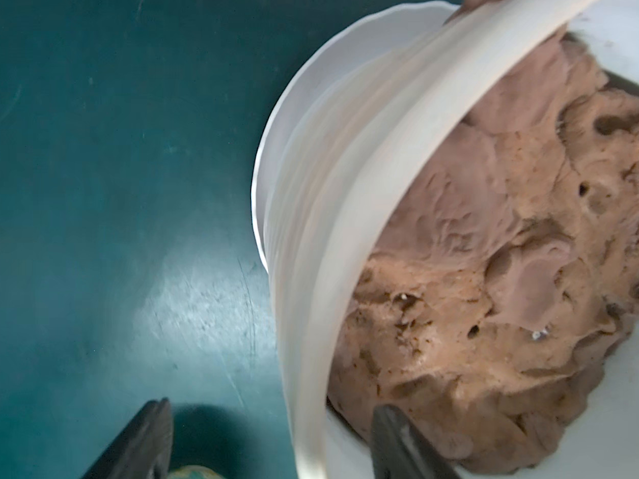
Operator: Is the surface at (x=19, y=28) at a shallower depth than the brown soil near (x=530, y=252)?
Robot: Nope
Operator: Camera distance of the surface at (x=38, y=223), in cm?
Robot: Maybe 20.7 cm.
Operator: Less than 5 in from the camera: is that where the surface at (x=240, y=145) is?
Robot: Nope
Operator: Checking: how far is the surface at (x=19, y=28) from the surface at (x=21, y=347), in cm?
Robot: Somewhere around 20.4 cm.
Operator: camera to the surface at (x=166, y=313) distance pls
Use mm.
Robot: Approximately 243 mm.
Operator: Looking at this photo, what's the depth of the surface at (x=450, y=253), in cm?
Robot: Roughly 13.2 cm.
